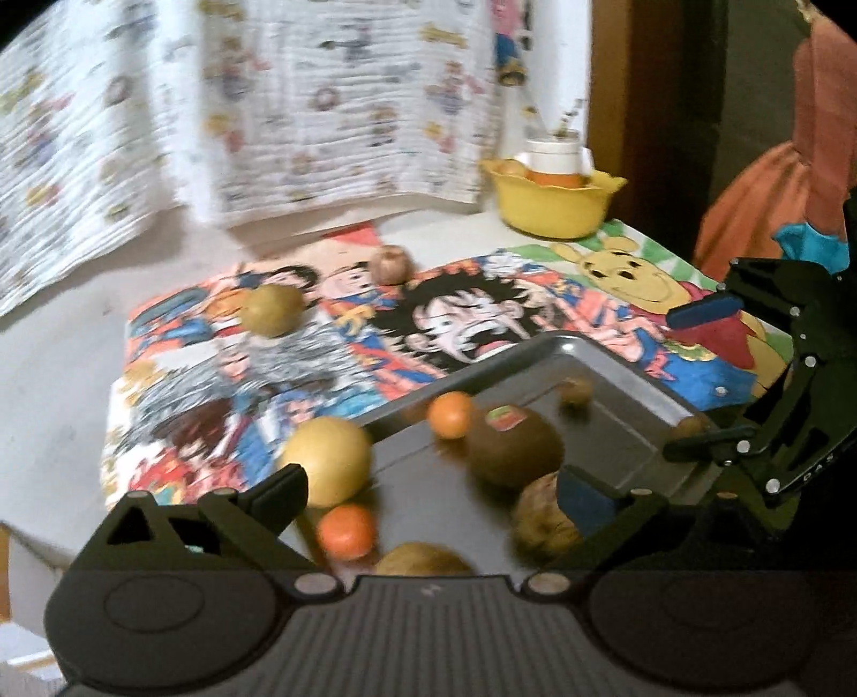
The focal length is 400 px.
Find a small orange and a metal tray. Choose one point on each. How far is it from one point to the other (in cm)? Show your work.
Small orange: pixel (450, 414), depth ≈ 26.8 cm
Metal tray: pixel (625, 420), depth ≈ 29.3 cm
Offset across the image ≈ 14.3 cm
Depth offset = 29.3 − 26.8 = 2.5 cm
Distance = √(offset across the image² + depth offset²) = √(14.3² + 2.5²) = 14.5 cm
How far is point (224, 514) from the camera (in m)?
0.082
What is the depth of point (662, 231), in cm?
72.1
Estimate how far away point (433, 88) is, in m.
0.448
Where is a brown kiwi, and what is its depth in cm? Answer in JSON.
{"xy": [515, 448], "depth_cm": 22.4}
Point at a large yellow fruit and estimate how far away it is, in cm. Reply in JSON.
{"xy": [327, 460], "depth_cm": 22.3}
